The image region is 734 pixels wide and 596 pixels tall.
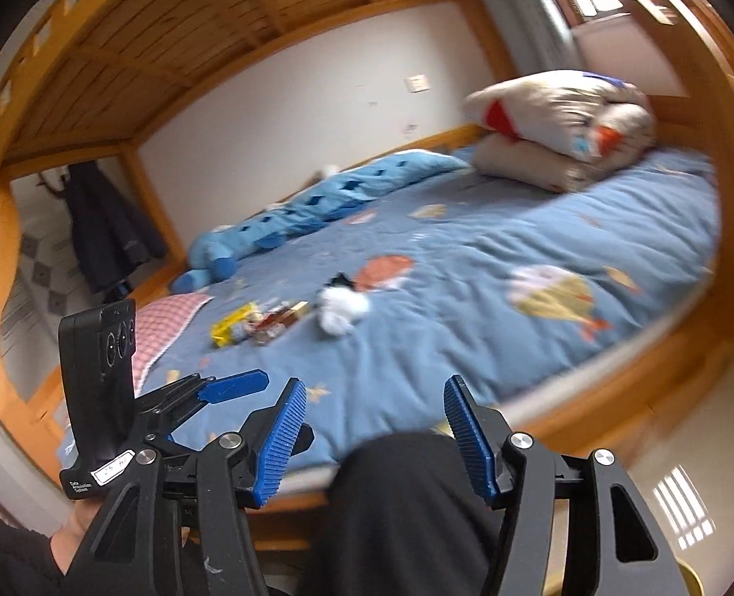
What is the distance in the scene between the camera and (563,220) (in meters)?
0.44

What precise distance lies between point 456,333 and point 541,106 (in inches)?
24.43

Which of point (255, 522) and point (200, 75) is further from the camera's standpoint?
point (200, 75)

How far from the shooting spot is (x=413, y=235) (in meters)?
0.73

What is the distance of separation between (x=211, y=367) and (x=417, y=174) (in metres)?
1.10

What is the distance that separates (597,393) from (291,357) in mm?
434

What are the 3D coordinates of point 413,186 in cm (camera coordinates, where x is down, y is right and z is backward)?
(-49.0, 20.0, -124.8)

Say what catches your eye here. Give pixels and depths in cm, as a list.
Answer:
- blue plush toy (295, 212): 131.3 cm
- blue bed cover (471, 282): 43.9 cm
- crumpled white tissue (341, 308): 44.7 cm
- yellow wrapper (232, 319): 64.0 cm
- pink checked cloth (173, 315): 88.4 cm

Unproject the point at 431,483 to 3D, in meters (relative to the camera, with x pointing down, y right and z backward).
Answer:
(0.126, 0.043, -0.174)

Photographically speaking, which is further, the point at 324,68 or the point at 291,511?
the point at 324,68

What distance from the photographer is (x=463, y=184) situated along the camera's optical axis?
100.8cm

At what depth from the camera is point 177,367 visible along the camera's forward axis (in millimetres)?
620

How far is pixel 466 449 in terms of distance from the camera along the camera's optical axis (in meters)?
0.09

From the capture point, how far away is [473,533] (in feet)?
0.49

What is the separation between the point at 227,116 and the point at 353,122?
26.08 inches

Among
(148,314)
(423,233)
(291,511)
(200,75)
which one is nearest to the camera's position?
(291,511)

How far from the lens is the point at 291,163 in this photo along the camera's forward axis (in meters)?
1.38

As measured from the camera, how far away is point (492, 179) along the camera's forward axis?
36.70 inches
